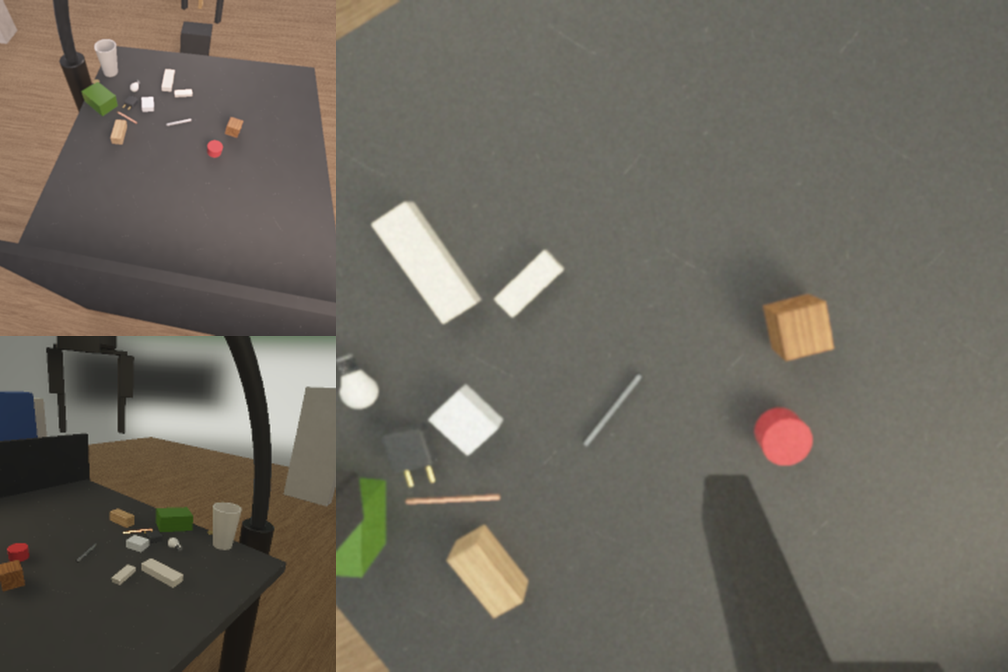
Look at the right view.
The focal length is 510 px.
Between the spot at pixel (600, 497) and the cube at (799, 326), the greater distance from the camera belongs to the spot at pixel (600, 497).
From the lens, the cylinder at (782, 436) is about 42.7 cm away.
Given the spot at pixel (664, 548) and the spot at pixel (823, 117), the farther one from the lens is the spot at pixel (664, 548).
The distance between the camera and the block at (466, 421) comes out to 40.4 cm.
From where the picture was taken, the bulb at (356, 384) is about 38.4 cm away.
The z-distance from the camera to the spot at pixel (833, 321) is 43.4 cm.
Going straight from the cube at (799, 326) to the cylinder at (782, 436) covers 9.6 cm.
